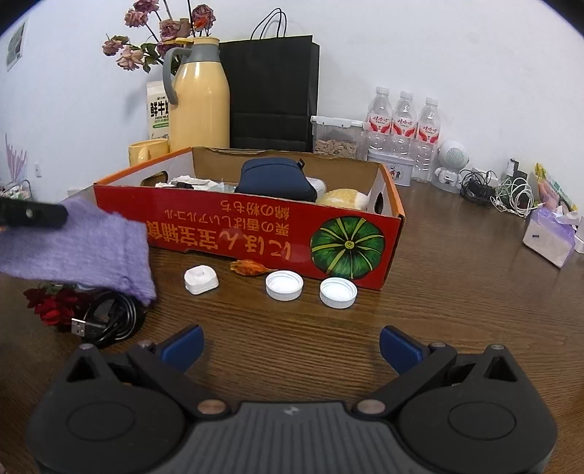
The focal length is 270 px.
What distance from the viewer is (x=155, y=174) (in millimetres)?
352

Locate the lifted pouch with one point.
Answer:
(80,248)

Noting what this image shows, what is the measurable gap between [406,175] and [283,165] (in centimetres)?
39.4

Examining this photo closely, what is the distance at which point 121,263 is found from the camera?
0.170 meters

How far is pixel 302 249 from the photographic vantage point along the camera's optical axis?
8.76 inches

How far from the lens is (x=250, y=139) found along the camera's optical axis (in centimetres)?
60.9

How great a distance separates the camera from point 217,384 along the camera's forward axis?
0.146 metres

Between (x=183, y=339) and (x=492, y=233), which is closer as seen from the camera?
(x=183, y=339)

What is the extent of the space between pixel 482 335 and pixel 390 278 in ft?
0.344

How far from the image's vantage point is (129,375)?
7.4cm

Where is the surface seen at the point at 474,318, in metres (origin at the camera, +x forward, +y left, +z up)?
(0.203, -0.165, -0.050)

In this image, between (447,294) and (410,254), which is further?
(410,254)

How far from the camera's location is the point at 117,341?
0.159 meters

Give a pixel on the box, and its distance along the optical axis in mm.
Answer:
(256,233), 225 mm

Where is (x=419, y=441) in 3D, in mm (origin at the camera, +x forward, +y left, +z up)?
(41, -25, -36)

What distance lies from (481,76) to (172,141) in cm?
78.9

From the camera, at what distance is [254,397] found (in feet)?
0.461

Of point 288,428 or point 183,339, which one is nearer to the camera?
point 288,428

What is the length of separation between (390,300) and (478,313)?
0.306 ft
